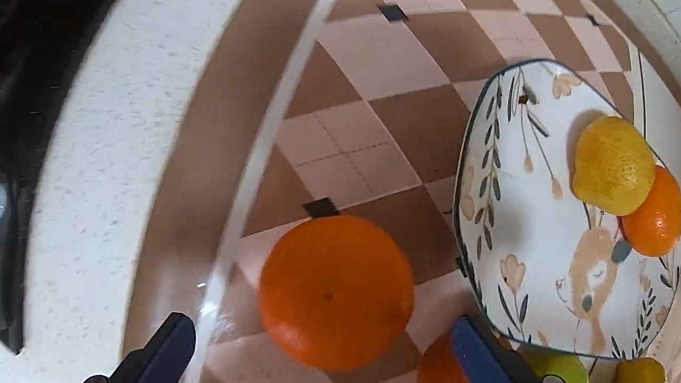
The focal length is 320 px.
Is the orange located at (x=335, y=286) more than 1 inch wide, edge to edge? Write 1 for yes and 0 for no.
1
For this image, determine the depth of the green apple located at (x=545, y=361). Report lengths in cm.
14.0 centimetres.
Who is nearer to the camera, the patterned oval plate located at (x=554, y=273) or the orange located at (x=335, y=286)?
Looks like the orange.
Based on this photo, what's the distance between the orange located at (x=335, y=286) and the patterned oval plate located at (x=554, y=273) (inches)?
I'd say 5.7 inches.
